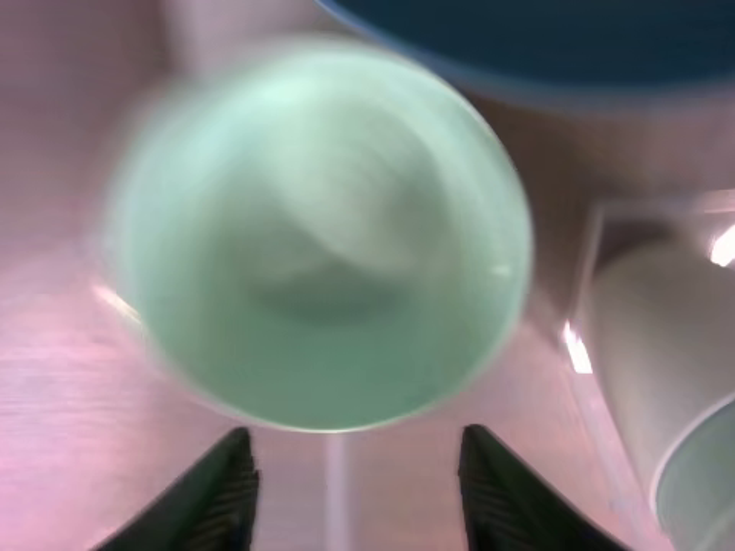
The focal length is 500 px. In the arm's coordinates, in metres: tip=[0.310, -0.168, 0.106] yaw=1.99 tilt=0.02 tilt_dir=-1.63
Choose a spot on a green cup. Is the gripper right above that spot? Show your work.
Green cup: at (319, 222)
Where the gripper would land: (366, 241)
Gap right in the image ≈ -0.018 m
Gap up in the image ≈ 0.007 m
Image right, in the arm's axes = (cos(yaw), sin(yaw)) = (cos(1.99), sin(1.99)) = (-0.407, 0.913)
Image up, in the arm's axes = (-sin(yaw), cos(yaw)) = (-0.913, -0.407)
Move = gap right × image right + gap up × image up = -0.018 × (-0.407, 0.913) + 0.007 × (-0.913, -0.407) = (0.001, -0.019) m
Goal = tip + move = (0.310, -0.168) + (0.001, -0.019) = (0.311, -0.187) m
Distance to move = √(0.001² + (-0.019)²) = 0.019 m
Lined up (within 0.02 m)? 0.019 < 0.02, so yes
